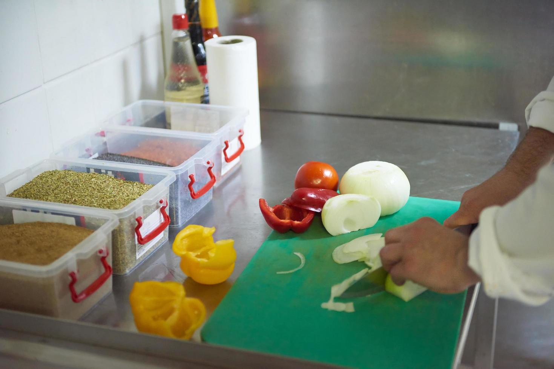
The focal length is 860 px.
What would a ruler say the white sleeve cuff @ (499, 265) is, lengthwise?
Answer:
It's 0.4 ft long.
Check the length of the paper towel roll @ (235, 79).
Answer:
Estimated 0.8 ft.
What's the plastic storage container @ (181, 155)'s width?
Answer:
roughly 0.6 ft
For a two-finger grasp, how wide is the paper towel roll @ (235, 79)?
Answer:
I'd estimate 0.3 ft.
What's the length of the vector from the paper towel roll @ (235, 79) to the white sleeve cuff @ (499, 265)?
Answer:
The distance is about 2.6 ft.
